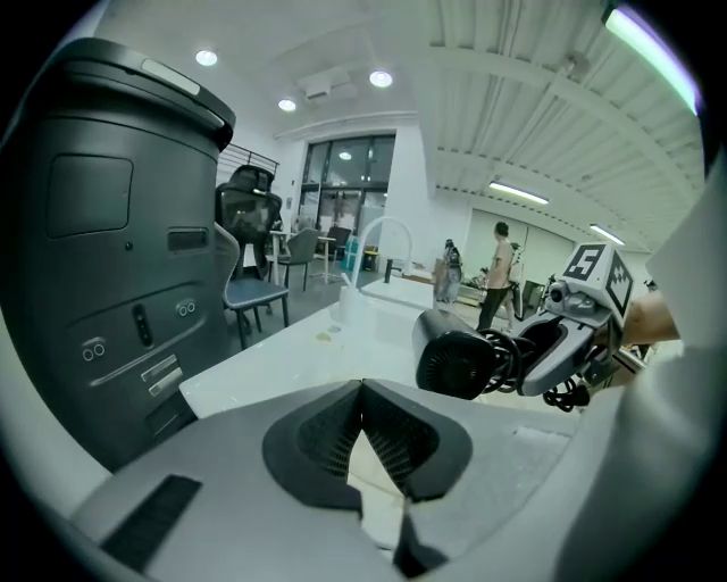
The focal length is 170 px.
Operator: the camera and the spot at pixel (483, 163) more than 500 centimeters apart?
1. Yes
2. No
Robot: 2.
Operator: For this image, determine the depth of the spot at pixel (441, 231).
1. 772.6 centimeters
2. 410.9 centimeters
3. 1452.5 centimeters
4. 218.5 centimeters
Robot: 2.
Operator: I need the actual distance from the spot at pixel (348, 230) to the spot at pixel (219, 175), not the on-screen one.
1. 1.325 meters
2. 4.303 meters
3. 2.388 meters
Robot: 2.
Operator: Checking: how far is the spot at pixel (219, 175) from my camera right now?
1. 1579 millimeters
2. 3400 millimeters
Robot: 2.
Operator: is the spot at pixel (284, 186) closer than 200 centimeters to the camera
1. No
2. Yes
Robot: 1.
